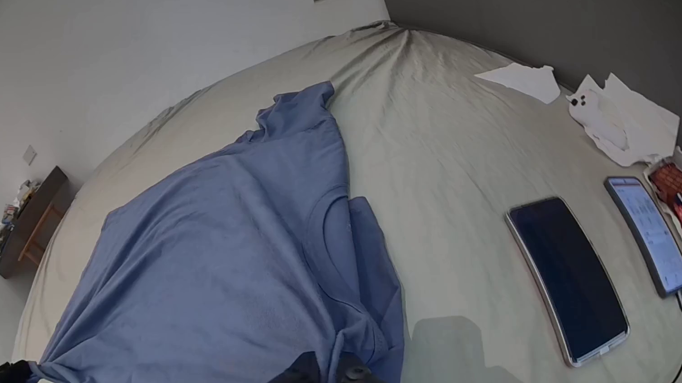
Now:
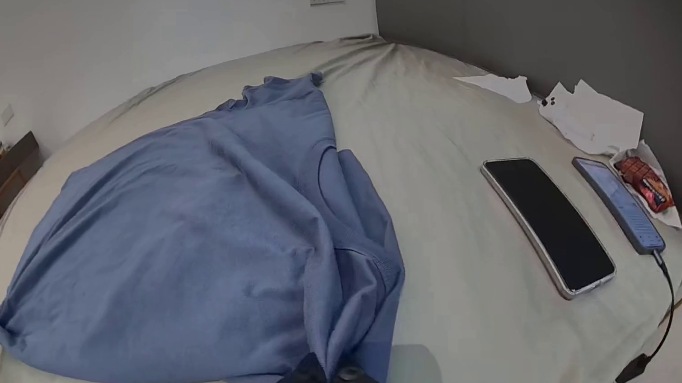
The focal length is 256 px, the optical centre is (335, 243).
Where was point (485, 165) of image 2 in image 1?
[509, 213]
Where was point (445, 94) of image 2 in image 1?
[467, 104]
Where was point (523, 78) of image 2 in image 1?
[549, 68]
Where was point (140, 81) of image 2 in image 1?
[157, 102]
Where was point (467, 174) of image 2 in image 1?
[489, 228]
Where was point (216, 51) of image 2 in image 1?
[227, 62]
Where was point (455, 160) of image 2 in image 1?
[477, 209]
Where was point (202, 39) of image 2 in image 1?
[210, 52]
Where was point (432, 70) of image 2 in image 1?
[451, 67]
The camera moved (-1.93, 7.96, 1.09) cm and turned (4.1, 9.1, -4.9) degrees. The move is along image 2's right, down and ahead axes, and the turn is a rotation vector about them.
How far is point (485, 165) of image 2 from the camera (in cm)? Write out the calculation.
In image 1: (509, 213)
Lens distortion: too large to triangulate
Estimated depth ≈ 22.4 cm
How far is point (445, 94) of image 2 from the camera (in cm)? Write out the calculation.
In image 1: (467, 104)
Lens distortion: too large to triangulate
Estimated depth ≈ 37.0 cm
